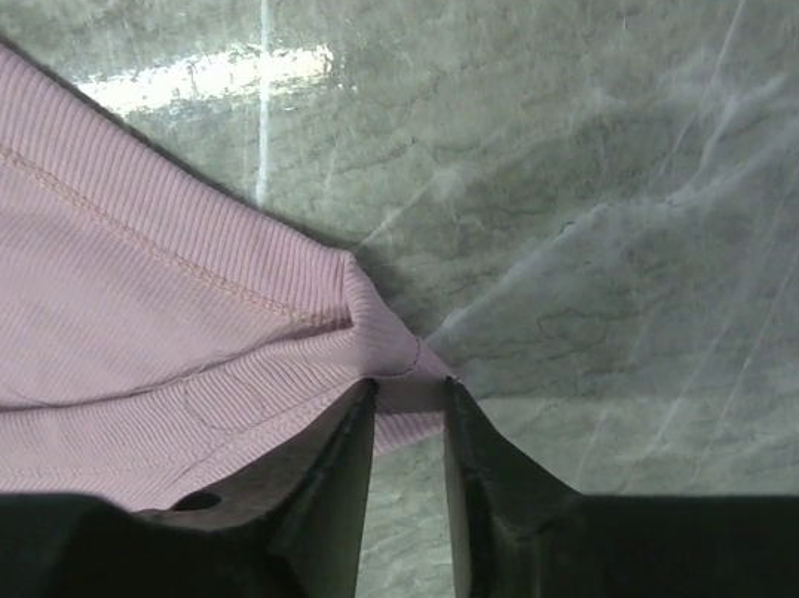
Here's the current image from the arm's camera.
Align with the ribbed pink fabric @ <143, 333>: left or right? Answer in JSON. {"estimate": "left"}
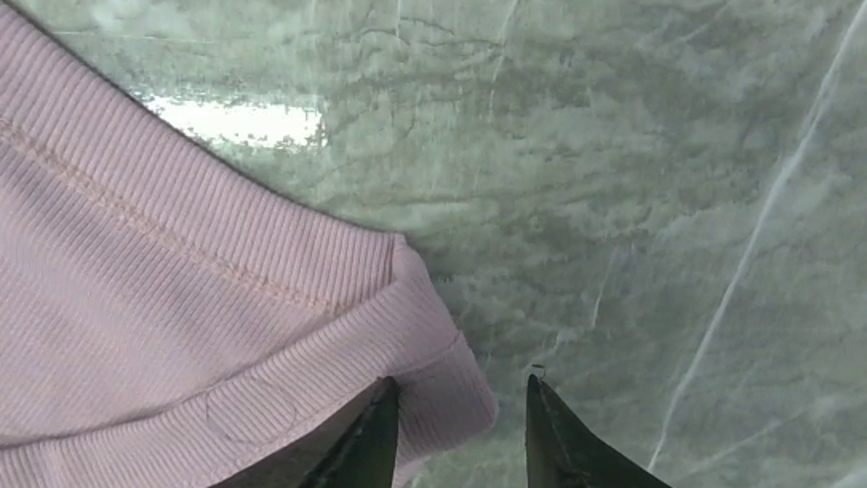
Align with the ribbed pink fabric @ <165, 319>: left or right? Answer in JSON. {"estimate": "left"}
